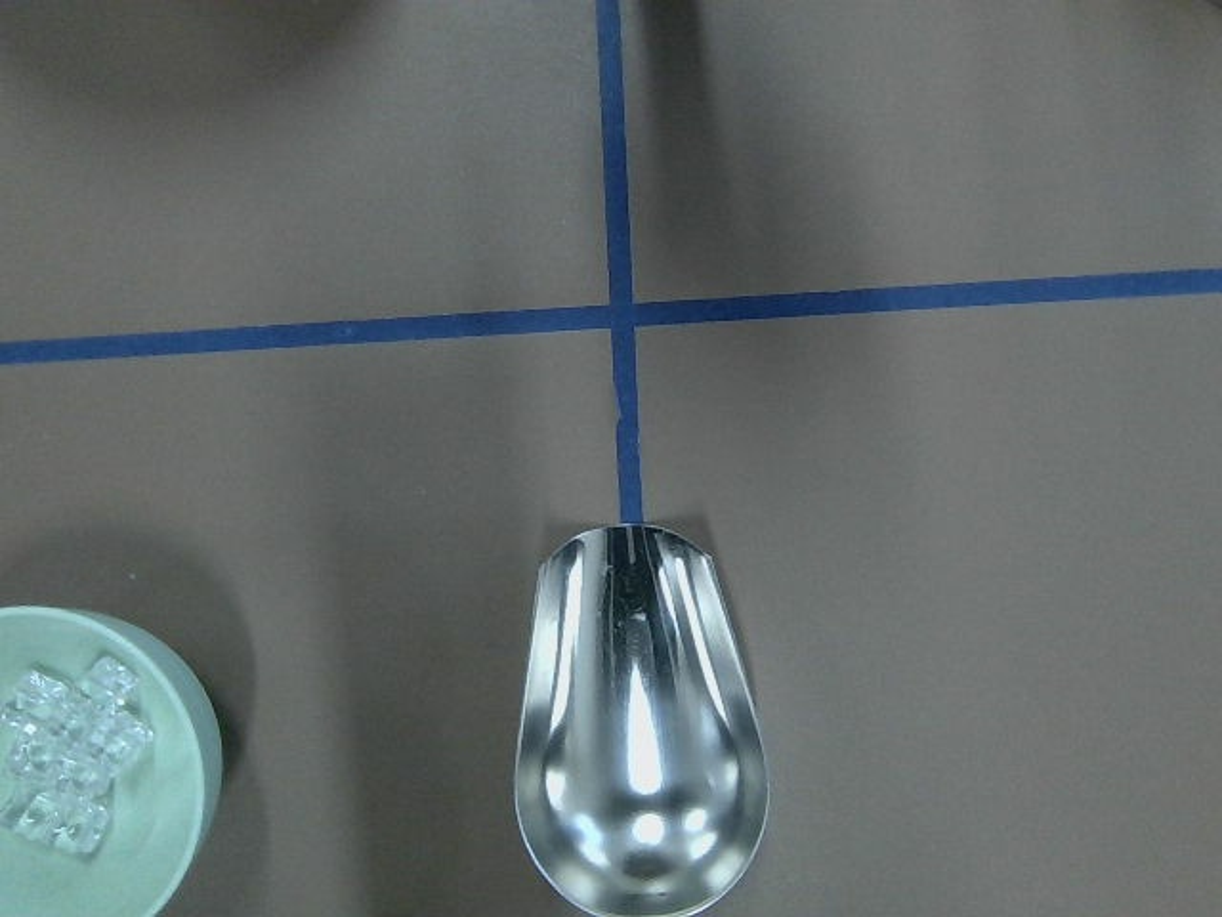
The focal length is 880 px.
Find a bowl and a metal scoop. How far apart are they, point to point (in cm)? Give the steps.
Bowl: at (163, 803), depth ≈ 38.4 cm
Metal scoop: at (642, 778), depth ≈ 34.7 cm
Offset across the image ≈ 20.9 cm
Depth offset = 38.4 − 34.7 = 3.7 cm
Total distance = √(offset across the image² + depth offset²) = √(20.9² + 3.7²) = 21.2 cm
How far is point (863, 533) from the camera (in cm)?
37.6
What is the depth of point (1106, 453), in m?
0.372
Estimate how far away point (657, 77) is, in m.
0.380
